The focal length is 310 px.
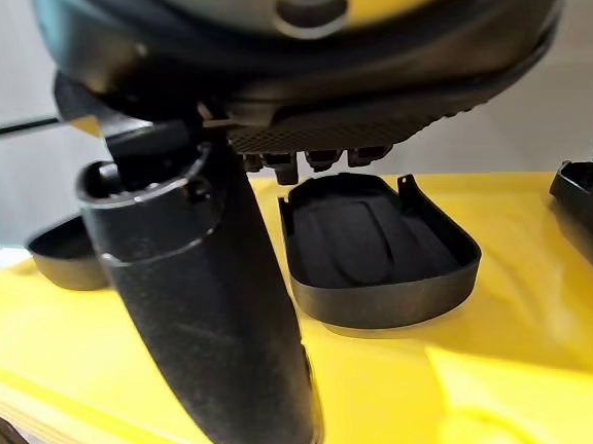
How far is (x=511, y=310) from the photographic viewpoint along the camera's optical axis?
0.766 ft

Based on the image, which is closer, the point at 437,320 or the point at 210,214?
the point at 210,214

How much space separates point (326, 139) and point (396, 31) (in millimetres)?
27

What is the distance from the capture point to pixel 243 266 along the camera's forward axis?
70 mm

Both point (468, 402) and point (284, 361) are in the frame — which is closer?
point (284, 361)

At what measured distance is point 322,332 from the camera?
0.772 feet

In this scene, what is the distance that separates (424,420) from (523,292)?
0.146 meters

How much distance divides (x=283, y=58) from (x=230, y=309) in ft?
0.170

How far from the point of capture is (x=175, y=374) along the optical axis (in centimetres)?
7.3

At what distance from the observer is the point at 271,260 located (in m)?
0.077

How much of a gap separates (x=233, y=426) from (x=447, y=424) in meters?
0.143

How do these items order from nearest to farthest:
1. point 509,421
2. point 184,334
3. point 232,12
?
point 232,12 → point 184,334 → point 509,421

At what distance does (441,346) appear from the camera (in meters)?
0.211

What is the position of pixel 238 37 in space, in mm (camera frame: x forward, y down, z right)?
(50, -29, -9)

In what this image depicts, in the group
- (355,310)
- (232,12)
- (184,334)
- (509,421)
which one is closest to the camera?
(232,12)

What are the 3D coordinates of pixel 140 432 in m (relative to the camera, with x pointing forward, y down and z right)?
(0.183, 0.128, -0.095)

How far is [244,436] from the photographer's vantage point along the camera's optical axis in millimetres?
78

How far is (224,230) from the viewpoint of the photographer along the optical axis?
0.218 ft

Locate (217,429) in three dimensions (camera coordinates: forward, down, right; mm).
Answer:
(78, 53, -20)

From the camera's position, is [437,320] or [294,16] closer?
[294,16]

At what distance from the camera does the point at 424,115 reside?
6.6cm

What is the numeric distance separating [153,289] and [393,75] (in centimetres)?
6.3

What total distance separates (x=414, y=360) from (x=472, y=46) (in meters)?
0.200
